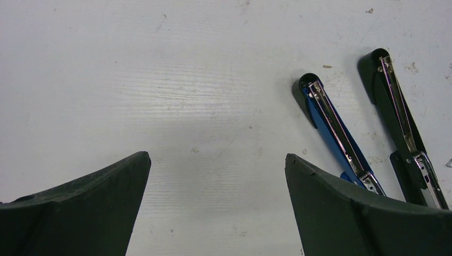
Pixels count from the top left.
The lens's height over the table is 26.9 cm.
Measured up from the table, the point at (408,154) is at 2.4 cm.
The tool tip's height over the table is 12.2 cm.
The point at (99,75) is 0.0 cm above the table.
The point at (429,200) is 2.5 cm above the table.
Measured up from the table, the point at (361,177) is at 2.7 cm.
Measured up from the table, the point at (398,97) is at 3.1 cm.
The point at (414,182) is 1.7 cm above the table.
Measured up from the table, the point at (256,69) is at 0.0 cm.
